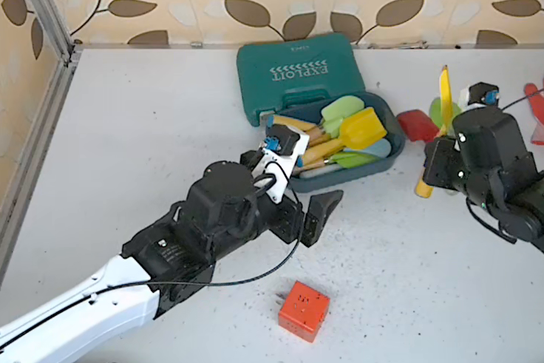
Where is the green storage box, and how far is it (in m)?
(287, 77), 1.108 m
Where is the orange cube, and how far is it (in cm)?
(304, 312), 80.8 cm
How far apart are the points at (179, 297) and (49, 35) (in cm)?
84.5
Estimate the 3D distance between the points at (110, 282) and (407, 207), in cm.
59.9
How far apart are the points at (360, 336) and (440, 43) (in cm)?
68.7
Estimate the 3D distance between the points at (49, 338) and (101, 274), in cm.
7.4
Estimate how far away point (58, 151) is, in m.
1.08
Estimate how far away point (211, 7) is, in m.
1.18
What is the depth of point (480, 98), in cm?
70.5
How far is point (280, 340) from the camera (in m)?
0.84
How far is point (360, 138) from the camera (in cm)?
105.1
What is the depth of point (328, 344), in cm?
83.5
